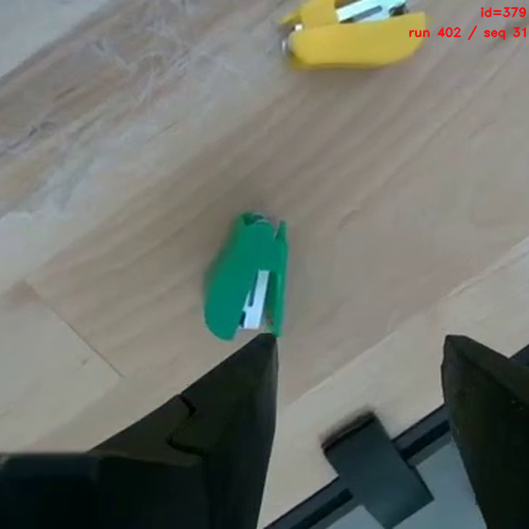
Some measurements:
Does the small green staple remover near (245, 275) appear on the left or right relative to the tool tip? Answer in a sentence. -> The side of the gripper that the small green staple remover near (245, 275) is on is the left.
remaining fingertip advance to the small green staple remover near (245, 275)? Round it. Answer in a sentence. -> The gripper's remaining advance to be level with the small green staple remover near (245, 275) is 5 centimeters.
